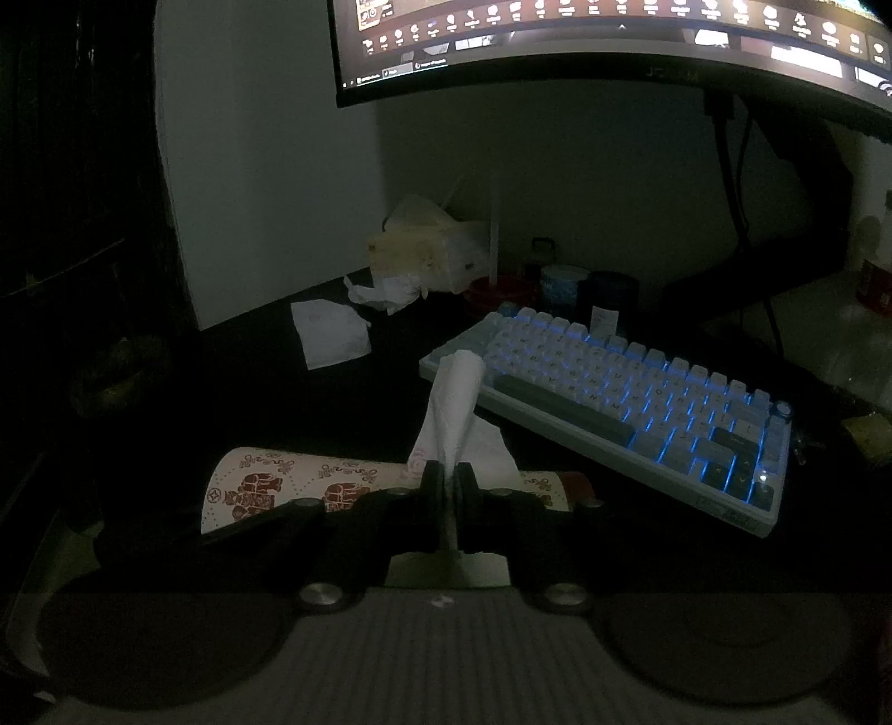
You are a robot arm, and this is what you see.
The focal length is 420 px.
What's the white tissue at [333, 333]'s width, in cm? 7.1 centimeters.
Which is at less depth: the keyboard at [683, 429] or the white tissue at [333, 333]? The keyboard.
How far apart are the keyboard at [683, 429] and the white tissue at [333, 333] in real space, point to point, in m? 0.342 meters.
